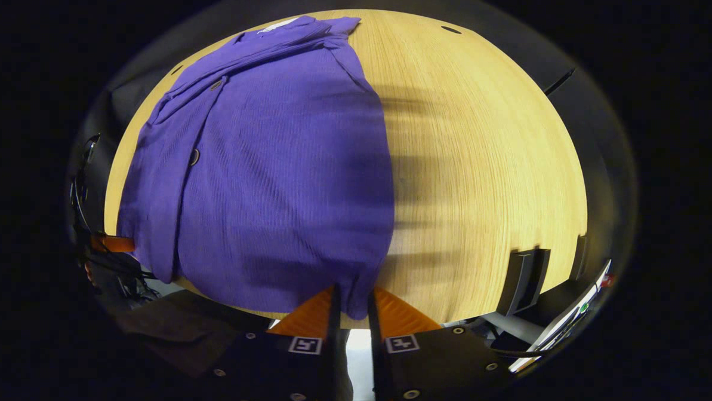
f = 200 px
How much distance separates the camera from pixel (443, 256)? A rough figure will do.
13 centimeters.
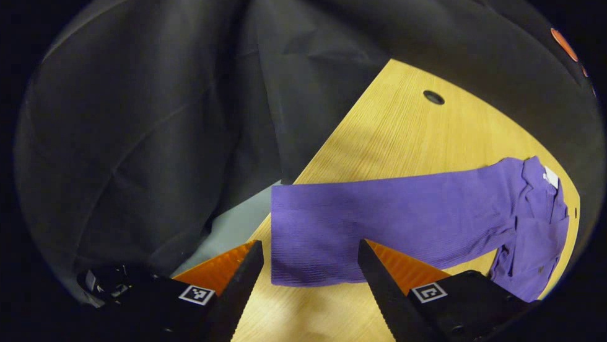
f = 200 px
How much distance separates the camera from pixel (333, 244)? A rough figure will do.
21 centimeters.
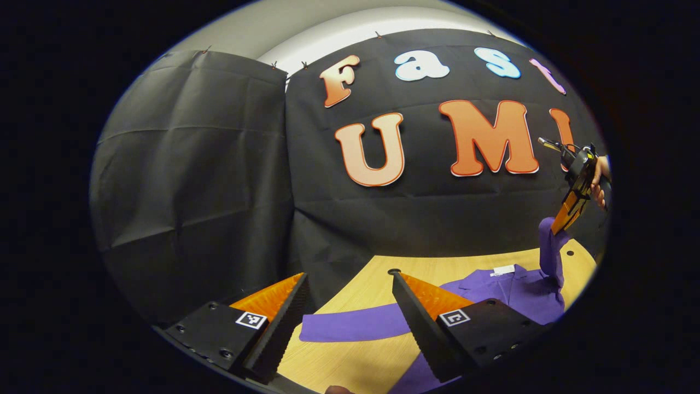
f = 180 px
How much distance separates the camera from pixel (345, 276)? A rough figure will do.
96 centimeters.
